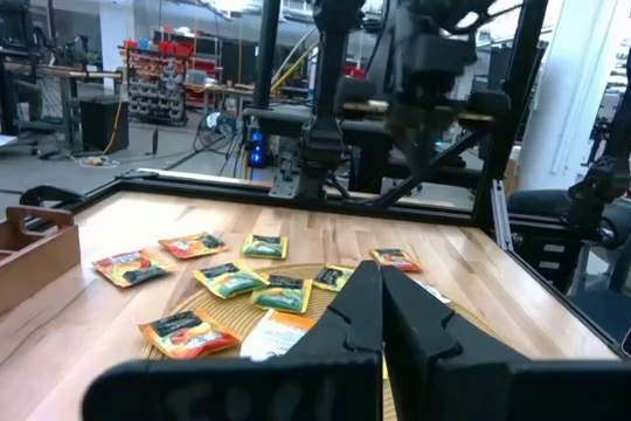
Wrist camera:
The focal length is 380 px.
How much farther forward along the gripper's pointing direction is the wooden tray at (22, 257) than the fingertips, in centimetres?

About 24.5 centimetres along the axis.

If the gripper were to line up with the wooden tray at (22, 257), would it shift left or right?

Hmm, left.

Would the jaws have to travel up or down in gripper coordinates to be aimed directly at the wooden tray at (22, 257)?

The gripper should go down.

